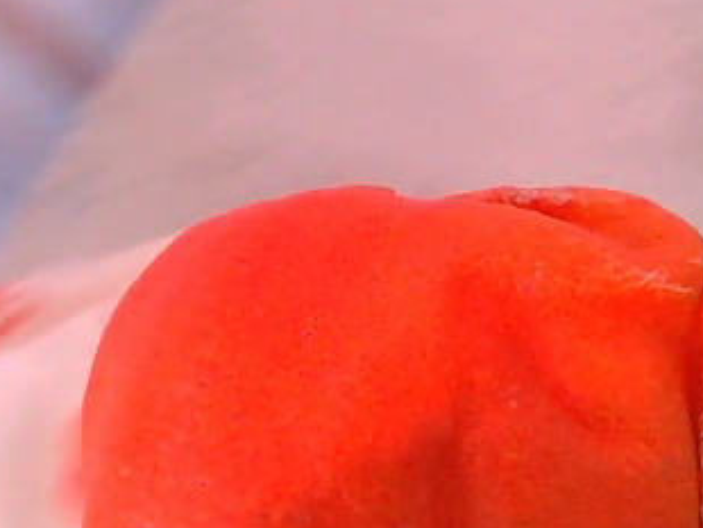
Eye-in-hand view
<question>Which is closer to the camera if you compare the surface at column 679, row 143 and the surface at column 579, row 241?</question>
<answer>The surface at column 579, row 241.</answer>
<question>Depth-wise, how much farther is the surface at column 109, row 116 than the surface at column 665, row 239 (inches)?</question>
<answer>Roughly 23.0 inches.</answer>
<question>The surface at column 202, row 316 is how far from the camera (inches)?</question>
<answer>Roughly 3.0 inches.</answer>
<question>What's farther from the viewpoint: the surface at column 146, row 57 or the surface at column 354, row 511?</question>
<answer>The surface at column 146, row 57.</answer>
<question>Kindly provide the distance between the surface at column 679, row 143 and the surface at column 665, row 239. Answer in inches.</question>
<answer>Roughly 12.8 inches.</answer>
